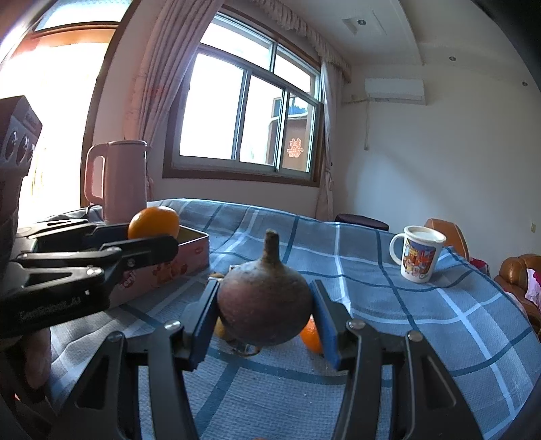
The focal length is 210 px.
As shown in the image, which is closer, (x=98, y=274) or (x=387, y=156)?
(x=98, y=274)

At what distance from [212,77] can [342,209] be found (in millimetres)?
2185

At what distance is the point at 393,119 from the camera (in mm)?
1888

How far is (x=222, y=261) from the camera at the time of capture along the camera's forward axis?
0.337m

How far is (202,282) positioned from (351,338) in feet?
0.767

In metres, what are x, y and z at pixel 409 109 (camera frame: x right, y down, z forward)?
(1.740, -1.465, 1.696)

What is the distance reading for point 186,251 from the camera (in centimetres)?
27.9

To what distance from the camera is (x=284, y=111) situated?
181.8cm

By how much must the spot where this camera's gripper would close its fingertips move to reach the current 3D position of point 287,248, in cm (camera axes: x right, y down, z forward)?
(4.7, -0.1, 30.1)

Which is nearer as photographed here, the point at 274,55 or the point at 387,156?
the point at 274,55

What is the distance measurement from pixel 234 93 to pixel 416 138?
2.031 m

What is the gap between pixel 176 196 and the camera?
1283 mm

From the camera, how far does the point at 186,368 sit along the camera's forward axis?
0.063 meters

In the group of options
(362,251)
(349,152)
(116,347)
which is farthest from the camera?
(349,152)

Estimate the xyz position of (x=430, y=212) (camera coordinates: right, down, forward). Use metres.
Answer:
(1.872, -0.221, 1.766)

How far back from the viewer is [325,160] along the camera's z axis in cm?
237.0

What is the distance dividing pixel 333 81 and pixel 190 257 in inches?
105.66

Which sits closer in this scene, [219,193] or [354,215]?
[219,193]

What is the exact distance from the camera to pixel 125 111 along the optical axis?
2.755 feet

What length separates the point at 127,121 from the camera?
33.80 inches

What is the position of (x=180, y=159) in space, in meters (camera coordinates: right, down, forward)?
(-0.571, -0.487, 1.266)

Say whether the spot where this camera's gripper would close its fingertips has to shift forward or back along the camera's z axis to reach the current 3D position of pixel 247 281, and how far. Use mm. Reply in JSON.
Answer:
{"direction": "back", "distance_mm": 36}

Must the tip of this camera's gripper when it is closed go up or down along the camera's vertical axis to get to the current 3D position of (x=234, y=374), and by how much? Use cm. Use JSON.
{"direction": "down", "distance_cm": 7.9}

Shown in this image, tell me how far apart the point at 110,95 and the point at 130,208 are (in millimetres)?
933

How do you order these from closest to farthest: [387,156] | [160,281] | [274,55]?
[160,281]
[274,55]
[387,156]

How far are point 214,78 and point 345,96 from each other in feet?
6.261

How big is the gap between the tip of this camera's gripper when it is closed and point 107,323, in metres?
0.174
